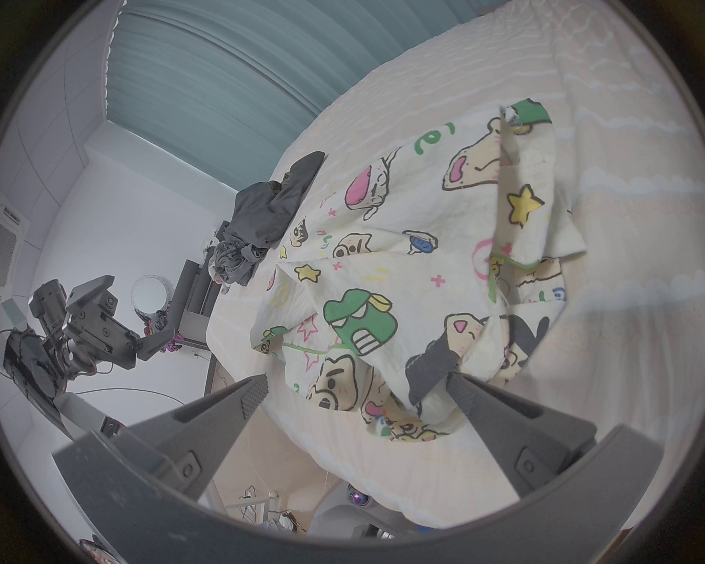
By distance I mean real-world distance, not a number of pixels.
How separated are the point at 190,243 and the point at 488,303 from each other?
2863 millimetres

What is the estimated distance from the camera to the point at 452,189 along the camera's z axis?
0.240 feet

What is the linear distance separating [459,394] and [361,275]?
3.84 inches

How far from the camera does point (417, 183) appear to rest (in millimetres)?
91

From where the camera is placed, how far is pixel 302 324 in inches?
7.14

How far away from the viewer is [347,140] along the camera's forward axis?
388 mm

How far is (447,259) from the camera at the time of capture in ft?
0.328

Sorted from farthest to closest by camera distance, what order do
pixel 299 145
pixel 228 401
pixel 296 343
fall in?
pixel 299 145, pixel 296 343, pixel 228 401

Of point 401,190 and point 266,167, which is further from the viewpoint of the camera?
point 266,167

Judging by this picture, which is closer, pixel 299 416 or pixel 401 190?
pixel 401 190

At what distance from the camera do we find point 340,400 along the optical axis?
99 millimetres

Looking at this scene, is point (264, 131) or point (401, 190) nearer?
point (401, 190)

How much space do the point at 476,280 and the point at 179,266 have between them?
2831 millimetres

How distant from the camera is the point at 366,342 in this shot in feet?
0.342

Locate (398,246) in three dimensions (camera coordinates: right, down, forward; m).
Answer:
(0.032, -0.025, 0.130)

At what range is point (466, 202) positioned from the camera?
0.070m

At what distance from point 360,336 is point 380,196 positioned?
0.086 m

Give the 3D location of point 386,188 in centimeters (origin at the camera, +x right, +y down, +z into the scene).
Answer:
(2.1, -5.6, 10.6)

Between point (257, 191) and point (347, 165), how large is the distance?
365 mm

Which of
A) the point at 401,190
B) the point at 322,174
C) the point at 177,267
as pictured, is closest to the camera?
the point at 401,190

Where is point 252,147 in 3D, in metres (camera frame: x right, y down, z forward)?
(-1.041, -1.408, 1.592)

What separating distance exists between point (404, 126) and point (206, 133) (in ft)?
7.727

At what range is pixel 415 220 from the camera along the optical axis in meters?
0.103
